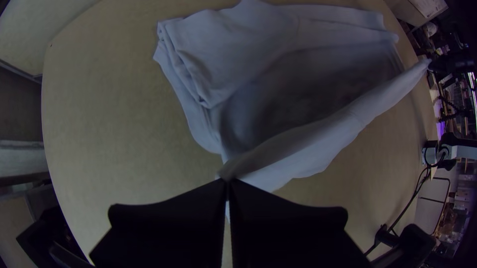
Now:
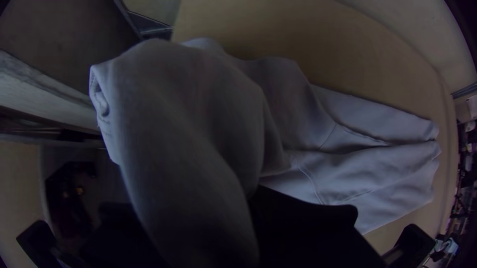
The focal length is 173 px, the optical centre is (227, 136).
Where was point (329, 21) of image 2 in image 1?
[118, 9]
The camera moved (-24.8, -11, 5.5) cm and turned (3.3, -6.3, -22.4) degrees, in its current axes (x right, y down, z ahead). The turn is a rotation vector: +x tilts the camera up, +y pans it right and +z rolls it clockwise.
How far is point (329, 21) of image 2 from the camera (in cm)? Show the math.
Same point in image 1: (118, 9)
Lens distortion: too large to triangulate
Estimated depth ≈ 19.7 cm
